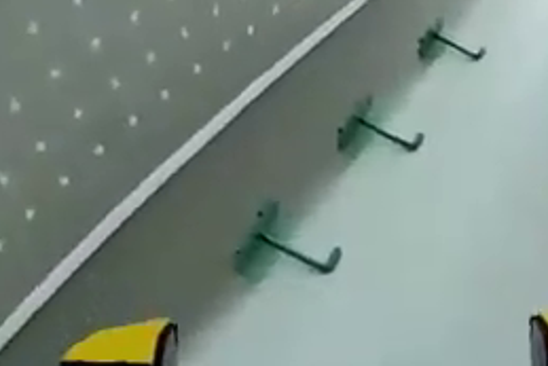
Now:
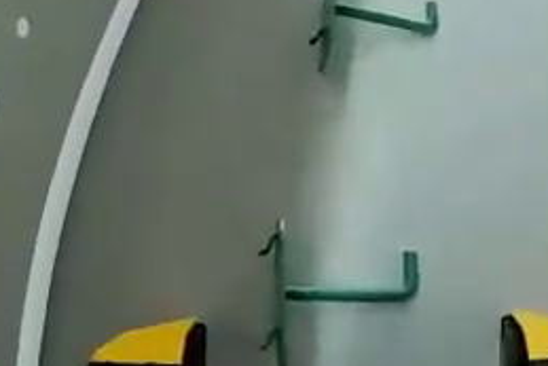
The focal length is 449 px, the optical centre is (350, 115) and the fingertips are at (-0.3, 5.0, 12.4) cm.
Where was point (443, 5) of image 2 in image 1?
[433, 139]
